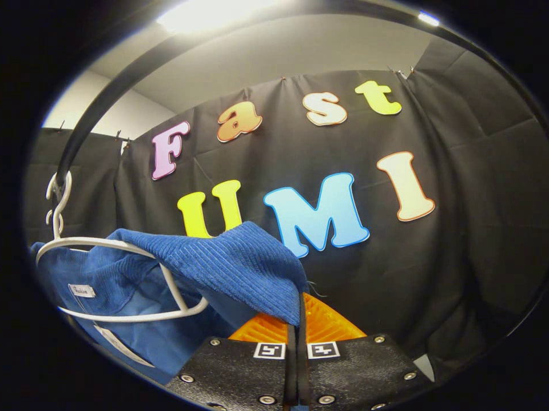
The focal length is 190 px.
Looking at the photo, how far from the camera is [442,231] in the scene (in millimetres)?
492

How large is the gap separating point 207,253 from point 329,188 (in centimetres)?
61.6

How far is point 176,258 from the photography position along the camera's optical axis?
0.105m

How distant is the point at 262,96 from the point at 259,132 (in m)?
0.268

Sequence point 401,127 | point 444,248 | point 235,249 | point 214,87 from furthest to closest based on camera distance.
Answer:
point 214,87
point 401,127
point 444,248
point 235,249

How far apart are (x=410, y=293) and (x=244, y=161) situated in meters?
0.934

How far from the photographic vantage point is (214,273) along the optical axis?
0.104 metres

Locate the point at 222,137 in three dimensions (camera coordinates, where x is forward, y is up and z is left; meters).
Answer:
(0.796, 0.368, 0.255)

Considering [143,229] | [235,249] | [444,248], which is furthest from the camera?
[143,229]

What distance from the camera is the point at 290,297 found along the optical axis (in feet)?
0.370

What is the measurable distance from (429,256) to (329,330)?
0.720 metres

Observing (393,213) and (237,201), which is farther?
(237,201)

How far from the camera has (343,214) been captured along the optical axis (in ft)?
2.084

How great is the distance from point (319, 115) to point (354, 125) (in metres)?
0.165

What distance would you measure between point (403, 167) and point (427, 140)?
0.248 m

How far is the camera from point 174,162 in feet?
2.699

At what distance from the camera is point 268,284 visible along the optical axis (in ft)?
0.376

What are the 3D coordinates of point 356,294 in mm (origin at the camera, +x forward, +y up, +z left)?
(562, -386, -300)

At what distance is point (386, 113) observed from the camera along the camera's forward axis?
25.65 inches

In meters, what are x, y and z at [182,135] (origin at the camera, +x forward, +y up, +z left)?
(0.840, 0.430, 0.515)

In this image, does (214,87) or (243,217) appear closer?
(243,217)

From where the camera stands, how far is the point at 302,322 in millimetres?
89

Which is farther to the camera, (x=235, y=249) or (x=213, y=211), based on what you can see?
(x=213, y=211)
